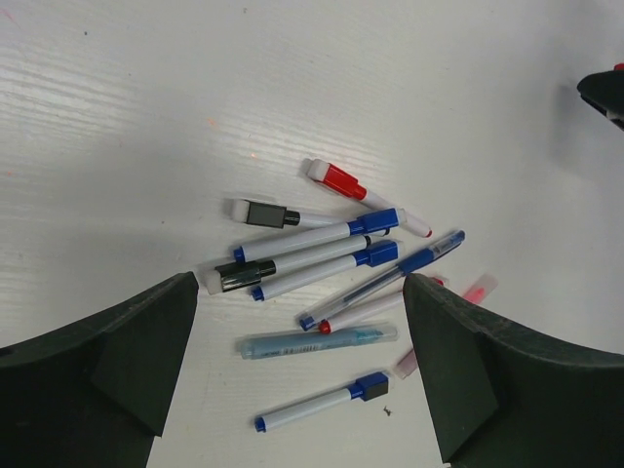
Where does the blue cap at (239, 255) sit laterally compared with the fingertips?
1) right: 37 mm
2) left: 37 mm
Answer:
2) left: 37 mm
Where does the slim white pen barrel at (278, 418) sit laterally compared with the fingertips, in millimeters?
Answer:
Left: 18 mm.
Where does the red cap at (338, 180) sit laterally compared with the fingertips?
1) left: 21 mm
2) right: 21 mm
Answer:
2) right: 21 mm
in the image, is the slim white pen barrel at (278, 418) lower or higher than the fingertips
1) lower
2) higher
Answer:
1) lower
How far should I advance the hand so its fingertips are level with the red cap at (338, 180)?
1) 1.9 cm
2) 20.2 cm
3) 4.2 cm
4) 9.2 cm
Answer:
4) 9.2 cm
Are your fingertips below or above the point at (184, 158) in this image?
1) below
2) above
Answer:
1) below
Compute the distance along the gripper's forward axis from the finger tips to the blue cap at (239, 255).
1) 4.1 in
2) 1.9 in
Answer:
2) 1.9 in
